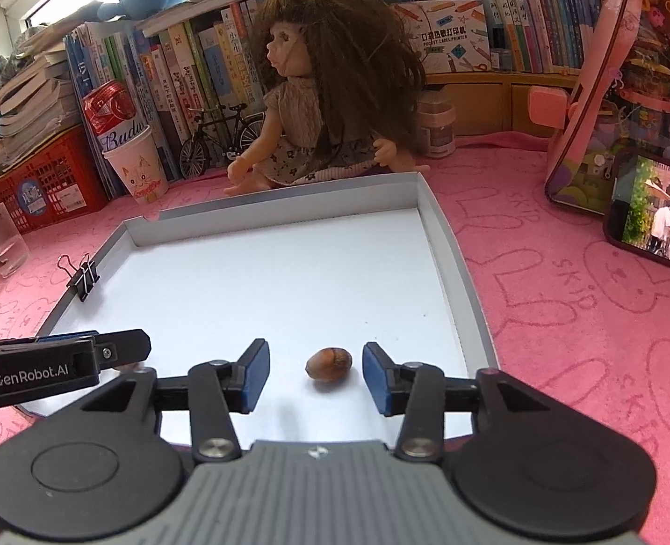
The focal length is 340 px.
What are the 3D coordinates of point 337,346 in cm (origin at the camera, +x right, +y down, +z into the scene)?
(0.2, 4.2, 19.7)

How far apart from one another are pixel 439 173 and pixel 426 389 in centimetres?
30.9

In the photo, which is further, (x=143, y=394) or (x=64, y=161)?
(x=64, y=161)

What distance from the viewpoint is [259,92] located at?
0.426 m

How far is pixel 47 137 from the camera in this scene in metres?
0.372

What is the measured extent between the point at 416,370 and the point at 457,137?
1.255ft

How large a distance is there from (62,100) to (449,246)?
0.561m

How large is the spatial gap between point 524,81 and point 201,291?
0.440 metres

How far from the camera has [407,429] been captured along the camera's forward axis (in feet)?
0.211

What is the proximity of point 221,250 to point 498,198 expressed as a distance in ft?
0.837

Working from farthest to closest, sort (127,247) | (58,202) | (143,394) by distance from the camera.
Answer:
(58,202), (127,247), (143,394)

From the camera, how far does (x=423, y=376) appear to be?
0.294 ft

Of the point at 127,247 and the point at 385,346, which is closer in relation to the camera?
the point at 385,346

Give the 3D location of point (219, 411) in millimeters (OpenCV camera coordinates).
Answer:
(-25, 31, 69)

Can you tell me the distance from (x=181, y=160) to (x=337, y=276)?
0.367m

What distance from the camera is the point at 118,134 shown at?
1.186 ft

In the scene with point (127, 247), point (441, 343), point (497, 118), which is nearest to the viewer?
point (441, 343)

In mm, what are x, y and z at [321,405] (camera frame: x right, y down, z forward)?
(-6, 68, 170)

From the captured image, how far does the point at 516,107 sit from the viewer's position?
36.7cm

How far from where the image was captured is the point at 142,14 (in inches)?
14.16

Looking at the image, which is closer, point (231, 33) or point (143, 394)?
point (143, 394)

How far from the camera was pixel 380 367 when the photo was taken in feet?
0.352

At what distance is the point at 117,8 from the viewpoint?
1.119ft
